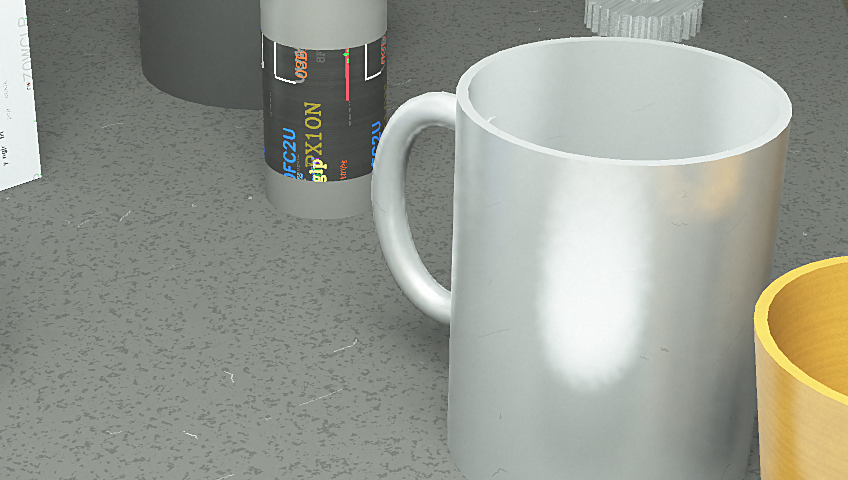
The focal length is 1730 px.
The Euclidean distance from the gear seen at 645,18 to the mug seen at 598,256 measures 37.2 cm.
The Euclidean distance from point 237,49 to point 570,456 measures 30.1 cm.
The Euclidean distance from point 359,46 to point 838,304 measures 22.6 cm.
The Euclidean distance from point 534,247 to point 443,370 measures 11.0 cm.
